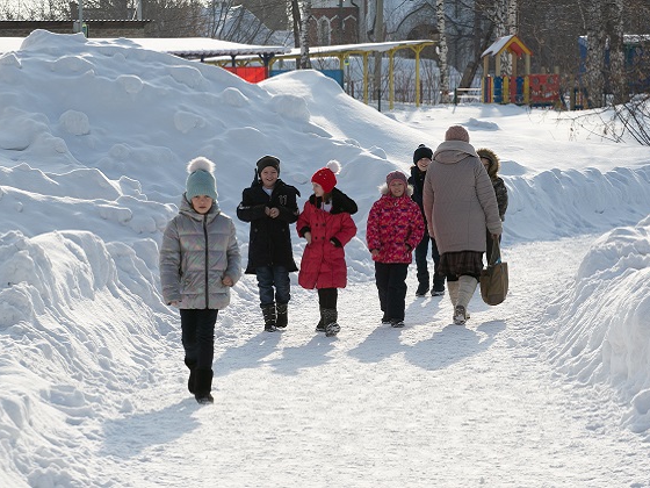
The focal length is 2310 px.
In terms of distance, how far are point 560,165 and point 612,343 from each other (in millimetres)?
24520

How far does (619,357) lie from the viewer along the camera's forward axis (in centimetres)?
1355

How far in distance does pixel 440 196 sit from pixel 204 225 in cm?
523

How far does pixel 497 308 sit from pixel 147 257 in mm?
3091

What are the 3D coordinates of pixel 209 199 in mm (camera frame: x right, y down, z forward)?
(-682, -264, 13654)

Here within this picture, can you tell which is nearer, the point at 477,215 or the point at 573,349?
the point at 573,349

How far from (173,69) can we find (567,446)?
23356mm

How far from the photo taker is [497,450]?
37.5 feet

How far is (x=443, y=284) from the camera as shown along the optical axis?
2208cm

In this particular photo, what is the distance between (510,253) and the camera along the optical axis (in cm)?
2688

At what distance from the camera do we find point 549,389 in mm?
13974

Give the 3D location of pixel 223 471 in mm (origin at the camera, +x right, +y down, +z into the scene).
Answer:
(-475, 1061, 10811)

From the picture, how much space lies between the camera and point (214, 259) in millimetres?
13599

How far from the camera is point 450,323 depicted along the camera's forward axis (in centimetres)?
1875

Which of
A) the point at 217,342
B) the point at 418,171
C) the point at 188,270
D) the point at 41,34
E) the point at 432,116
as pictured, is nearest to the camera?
the point at 188,270

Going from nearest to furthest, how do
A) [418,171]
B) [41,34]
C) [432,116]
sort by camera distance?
1. [418,171]
2. [41,34]
3. [432,116]

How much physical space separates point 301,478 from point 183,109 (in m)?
21.9

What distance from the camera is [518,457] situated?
1118 cm

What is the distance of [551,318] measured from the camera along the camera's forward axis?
18.2 metres

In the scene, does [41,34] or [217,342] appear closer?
[217,342]

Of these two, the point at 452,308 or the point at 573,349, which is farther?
the point at 452,308

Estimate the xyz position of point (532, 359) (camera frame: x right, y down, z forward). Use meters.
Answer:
(1.42, 0.79, 15.84)

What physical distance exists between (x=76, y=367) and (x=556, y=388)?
9.54ft
